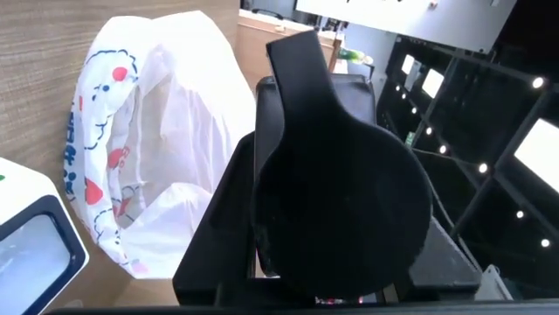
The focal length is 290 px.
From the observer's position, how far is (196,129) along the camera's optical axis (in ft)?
1.483

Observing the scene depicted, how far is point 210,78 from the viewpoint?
348 mm

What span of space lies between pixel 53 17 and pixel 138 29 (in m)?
0.064

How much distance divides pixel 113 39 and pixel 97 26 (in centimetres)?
3.5

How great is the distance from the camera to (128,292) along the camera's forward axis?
1.577 ft

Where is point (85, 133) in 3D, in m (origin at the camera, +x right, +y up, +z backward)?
(-0.174, 0.020, -0.256)

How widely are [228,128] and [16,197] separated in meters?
0.226

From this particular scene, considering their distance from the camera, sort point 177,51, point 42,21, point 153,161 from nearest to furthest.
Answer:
1. point 42,21
2. point 177,51
3. point 153,161

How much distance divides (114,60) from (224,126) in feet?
0.503

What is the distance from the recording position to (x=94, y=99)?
25.2cm

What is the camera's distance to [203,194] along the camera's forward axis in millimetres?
454

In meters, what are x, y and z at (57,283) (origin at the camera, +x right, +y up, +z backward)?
(-0.182, -0.105, -0.233)

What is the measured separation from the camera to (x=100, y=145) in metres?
0.257

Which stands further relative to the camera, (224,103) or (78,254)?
(224,103)

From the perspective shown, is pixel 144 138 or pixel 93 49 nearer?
pixel 93 49

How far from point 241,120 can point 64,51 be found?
19.3cm

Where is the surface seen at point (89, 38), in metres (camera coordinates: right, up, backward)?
(-0.184, 0.114, -0.276)

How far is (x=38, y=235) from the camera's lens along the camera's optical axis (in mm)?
210

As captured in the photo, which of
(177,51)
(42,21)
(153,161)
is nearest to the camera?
(42,21)

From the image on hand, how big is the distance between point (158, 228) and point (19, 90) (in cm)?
24.1

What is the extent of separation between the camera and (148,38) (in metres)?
0.272

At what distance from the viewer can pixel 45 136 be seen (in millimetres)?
261

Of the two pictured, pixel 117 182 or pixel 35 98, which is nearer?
pixel 35 98
